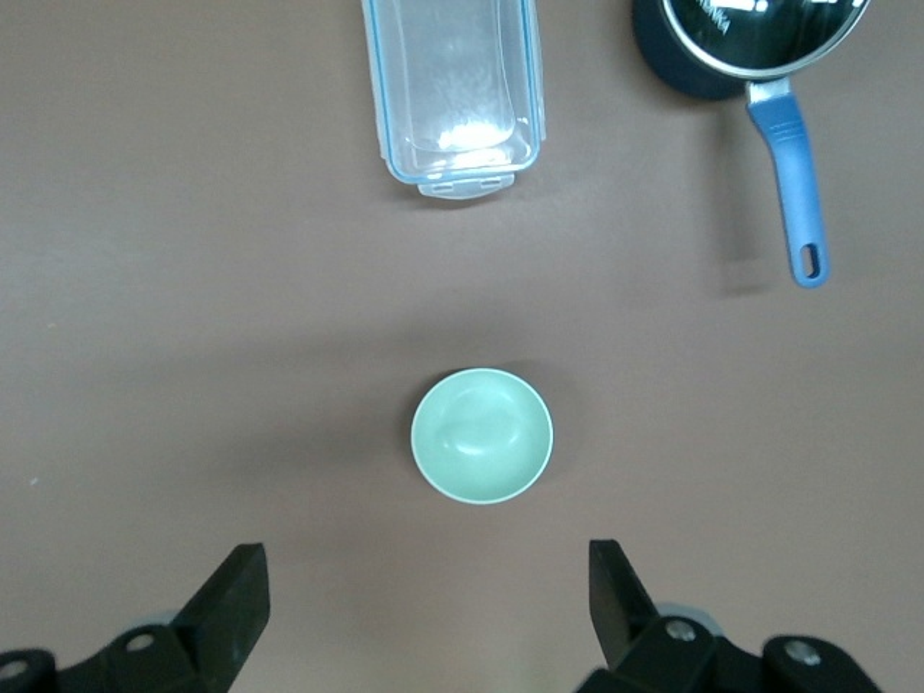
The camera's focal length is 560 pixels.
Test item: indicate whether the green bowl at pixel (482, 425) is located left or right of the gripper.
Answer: right
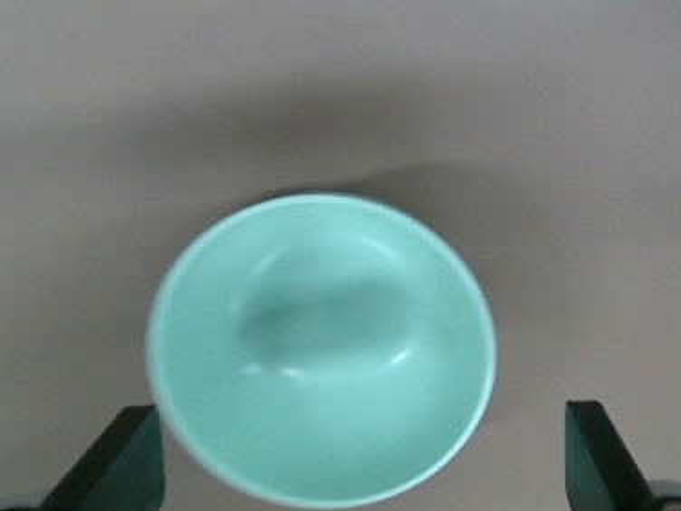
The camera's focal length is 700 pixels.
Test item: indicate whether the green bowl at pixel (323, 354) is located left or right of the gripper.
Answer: left
